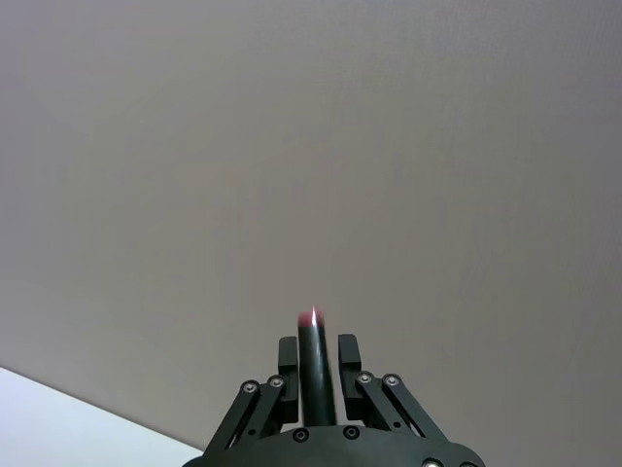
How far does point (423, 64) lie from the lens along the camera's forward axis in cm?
23.6

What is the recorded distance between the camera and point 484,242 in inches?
9.82

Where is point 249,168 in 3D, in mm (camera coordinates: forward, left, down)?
(291, 45, -49)

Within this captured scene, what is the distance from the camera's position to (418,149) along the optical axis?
9.81 inches

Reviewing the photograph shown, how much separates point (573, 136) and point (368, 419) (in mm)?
202

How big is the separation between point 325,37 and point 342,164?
0.08 m

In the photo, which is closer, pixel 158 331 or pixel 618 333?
pixel 618 333

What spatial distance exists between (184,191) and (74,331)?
0.21 meters

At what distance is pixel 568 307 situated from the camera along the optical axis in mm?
243

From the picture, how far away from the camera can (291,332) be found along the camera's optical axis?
1.025ft

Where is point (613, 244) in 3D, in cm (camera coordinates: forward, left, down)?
(22.6, -18.2, 0.6)

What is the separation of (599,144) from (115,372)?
44.1 centimetres

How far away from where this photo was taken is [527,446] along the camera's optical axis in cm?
27.2

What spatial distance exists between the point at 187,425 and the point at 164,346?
8.3 cm

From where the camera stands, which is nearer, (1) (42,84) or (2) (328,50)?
(2) (328,50)

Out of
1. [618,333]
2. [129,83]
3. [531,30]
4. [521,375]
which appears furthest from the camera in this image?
[129,83]

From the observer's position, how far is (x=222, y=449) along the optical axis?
0.10 meters

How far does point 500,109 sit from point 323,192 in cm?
12.4

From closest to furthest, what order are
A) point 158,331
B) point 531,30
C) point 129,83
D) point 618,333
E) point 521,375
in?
point 531,30, point 618,333, point 521,375, point 129,83, point 158,331

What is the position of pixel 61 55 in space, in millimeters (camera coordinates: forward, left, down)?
(319, 208, -150)

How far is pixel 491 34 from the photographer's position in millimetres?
221

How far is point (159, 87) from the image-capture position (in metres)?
0.30

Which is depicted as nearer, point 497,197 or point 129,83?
point 497,197
